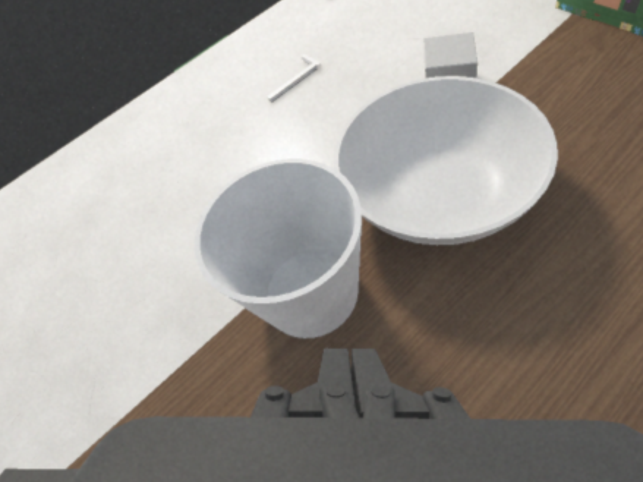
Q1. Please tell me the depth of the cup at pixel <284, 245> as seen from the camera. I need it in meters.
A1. 0.304

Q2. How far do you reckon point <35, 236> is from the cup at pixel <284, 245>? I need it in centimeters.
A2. 22.5

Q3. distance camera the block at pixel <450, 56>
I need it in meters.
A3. 0.338

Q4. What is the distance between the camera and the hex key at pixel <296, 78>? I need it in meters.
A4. 0.413

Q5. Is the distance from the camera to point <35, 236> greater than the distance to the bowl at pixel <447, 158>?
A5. yes

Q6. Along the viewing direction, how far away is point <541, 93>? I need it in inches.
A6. 13.8

